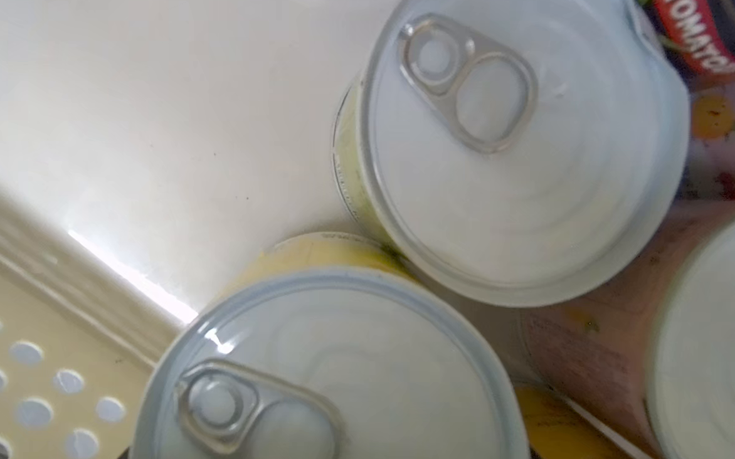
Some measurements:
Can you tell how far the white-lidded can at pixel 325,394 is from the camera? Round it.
8 cm
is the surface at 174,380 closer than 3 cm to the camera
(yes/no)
No
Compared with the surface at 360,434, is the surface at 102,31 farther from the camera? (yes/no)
Yes
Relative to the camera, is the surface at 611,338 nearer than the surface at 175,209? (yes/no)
Yes
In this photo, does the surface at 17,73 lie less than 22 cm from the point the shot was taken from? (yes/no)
Yes
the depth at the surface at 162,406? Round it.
8 cm
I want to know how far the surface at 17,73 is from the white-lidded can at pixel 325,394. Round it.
14 cm
